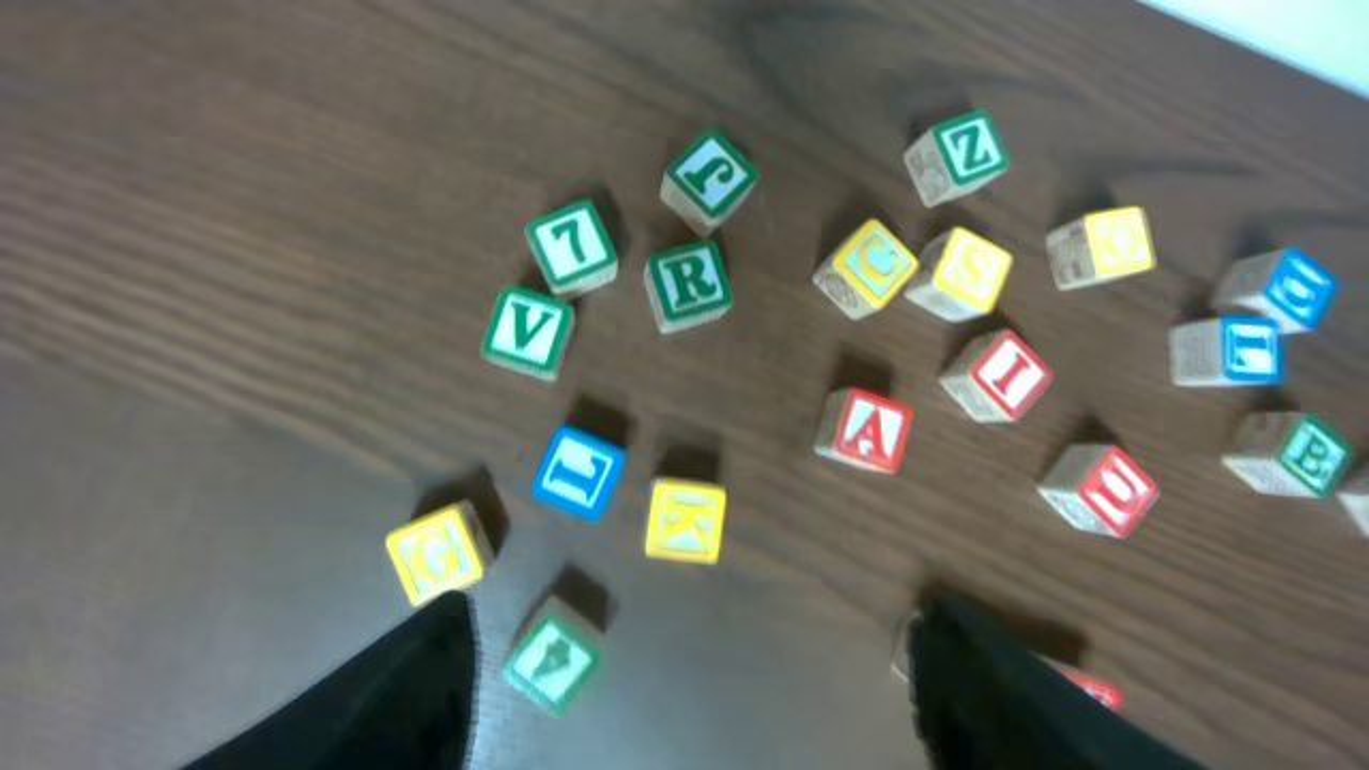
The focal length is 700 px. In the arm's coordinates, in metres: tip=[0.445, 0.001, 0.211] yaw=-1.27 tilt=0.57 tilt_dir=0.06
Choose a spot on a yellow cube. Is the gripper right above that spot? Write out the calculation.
Yellow cube: at (687, 514)
Going straight down, the gripper lands at: (613, 508)
Gap right in the image ~ 0.029 m
Gap up in the image ~ 0.000 m
Image right, in the arm's axes = (cos(yaw), sin(yaw)) = (cos(-1.27), sin(-1.27)) = (0.296, -0.955)
Image up, in the arm's axes = (-sin(yaw), cos(yaw)) = (0.955, 0.296)
Move = gap right * image right + gap up * image up = 0.029 * (0.296, -0.955) + 0.000 * (0.955, 0.296) = (0.009, -0.028) m
Target = tip + move = (0.445, 0.001) + (0.009, -0.028) = (0.454, -0.027) m
Length of the move = sqrt(0.009**2 + (-0.028)**2) = 0.029 m
Lined up (within 0.02 m)? 0.029 >= 0.02, so no
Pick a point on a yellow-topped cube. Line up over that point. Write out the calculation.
Yellow-topped cube: at (957, 289)
Going straight down, the gripper lands at: (613, 508)
Gap right in the image ~ 0.147 m
Gap up in the image ~ 0.097 m
Image right, in the arm's axes = (cos(yaw), sin(yaw)) = (cos(-1.27), sin(-1.27)) = (0.296, -0.955)
Image up, in the arm's axes = (-sin(yaw), cos(yaw)) = (0.955, 0.296)
Move = gap right * image right + gap up * image up = 0.147 * (0.296, -0.955) + 0.097 * (0.955, 0.296) = (0.136, -0.112) m
Target = tip + move = (0.445, 0.001) + (0.136, -0.112) = (0.581, -0.111) m
Length of the move = sqrt(0.136**2 + (-0.112)**2) = 0.176 m
Lined up to begin with (within 0.02 m)? 0.176 >= 0.02, so no
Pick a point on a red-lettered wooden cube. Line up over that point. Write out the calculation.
Red-lettered wooden cube: at (1100, 490)
Going straight down, the gripper lands at: (613, 508)
Gap right in the image ~ 0.214 m
Gap up in the image ~ 0.009 m
Image right, in the arm's axes = (cos(yaw), sin(yaw)) = (cos(-1.27), sin(-1.27)) = (0.296, -0.955)
Image up, in the arm's axes = (-sin(yaw), cos(yaw)) = (0.955, 0.296)
Move = gap right * image right + gap up * image up = 0.214 * (0.296, -0.955) + 0.009 * (0.955, 0.296) = (0.072, -0.202) m
Target = tip + move = (0.445, 0.001) + (0.072, -0.202) = (0.517, -0.201) m
Length of the move = sqrt(0.072**2 + (-0.202)**2) = 0.214 m
Lined up to begin with (within 0.02 m)? 0.214 >= 0.02, so no
